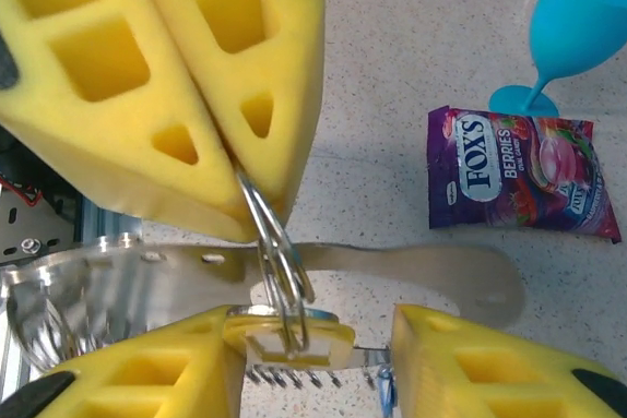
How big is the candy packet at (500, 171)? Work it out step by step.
True size ~ 15.4 cm
Endpoints: (429, 166), (603, 180)
Apparent size = sqrt((603 - 429)**2 + (180 - 166)**2) = 175 px
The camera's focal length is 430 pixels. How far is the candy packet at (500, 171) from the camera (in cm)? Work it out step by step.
Depth = focal length * true size / apparent size = 430 * 15.4 / 175 = 37.8 cm
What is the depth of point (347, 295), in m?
0.35
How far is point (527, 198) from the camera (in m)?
0.37
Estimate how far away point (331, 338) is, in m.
0.08
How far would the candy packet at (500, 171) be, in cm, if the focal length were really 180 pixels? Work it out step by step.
Depth = focal length * true size / apparent size = 180 * 15.4 / 175 = 15.8 cm
